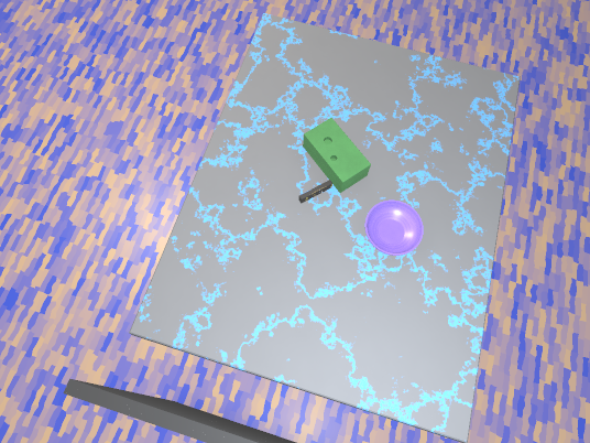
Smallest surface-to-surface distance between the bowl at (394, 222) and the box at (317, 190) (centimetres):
8.7 cm
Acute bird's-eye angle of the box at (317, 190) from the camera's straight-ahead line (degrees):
56°
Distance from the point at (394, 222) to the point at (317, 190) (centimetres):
15.5 cm
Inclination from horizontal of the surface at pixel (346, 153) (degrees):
0°
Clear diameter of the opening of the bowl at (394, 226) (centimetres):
9.9 cm
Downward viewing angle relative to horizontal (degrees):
69°
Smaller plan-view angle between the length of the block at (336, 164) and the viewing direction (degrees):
39°
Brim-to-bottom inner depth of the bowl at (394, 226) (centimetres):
2.5 cm
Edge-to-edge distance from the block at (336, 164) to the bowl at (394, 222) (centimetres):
6.3 cm
